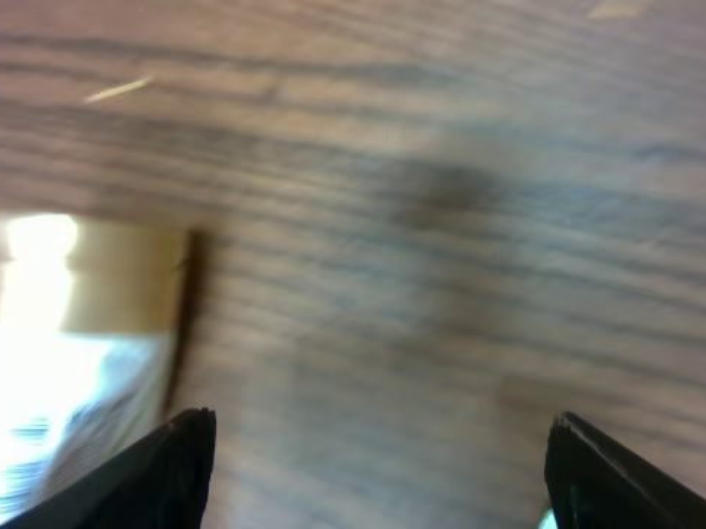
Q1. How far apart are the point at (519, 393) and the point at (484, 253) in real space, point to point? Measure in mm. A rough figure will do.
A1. 39mm

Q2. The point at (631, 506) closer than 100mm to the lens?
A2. yes

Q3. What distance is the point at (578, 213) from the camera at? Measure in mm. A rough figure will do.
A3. 121mm

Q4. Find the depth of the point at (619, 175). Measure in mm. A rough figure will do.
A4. 119mm

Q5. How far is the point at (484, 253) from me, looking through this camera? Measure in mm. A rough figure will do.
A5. 127mm

